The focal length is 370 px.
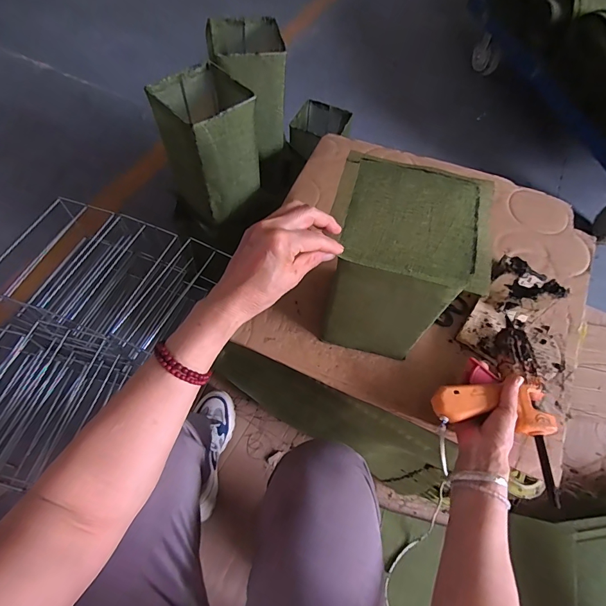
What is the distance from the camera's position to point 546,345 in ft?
2.025

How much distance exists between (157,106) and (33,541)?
637 millimetres

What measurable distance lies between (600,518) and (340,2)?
1940 millimetres

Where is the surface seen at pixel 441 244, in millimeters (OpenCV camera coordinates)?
(148, -62, 397)

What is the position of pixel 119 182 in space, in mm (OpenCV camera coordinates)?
(-637, -419, 1300)

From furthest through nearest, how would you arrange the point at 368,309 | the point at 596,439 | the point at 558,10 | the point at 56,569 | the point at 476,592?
the point at 558,10 > the point at 596,439 > the point at 368,309 > the point at 476,592 > the point at 56,569

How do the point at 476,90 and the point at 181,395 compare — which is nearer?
the point at 181,395

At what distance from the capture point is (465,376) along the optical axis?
551 millimetres

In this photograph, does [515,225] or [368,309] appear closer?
[368,309]

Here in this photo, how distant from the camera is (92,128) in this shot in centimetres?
131.6

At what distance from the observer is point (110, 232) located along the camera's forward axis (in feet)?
2.578

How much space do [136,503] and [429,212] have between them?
40.4cm

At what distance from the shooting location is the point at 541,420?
0.492 meters

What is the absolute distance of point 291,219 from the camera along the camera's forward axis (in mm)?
345

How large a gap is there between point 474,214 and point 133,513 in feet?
1.478

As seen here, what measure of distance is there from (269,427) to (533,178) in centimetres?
129.5

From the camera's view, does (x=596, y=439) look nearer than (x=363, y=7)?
Yes

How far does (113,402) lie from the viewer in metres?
0.328

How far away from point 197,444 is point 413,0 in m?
1.854

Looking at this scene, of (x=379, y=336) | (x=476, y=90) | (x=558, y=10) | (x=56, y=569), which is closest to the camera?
(x=56, y=569)

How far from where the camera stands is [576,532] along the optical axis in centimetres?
70.2

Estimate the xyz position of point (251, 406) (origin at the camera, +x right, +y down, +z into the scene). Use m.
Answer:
(-0.120, 0.245, 0.881)

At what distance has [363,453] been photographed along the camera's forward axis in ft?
2.264
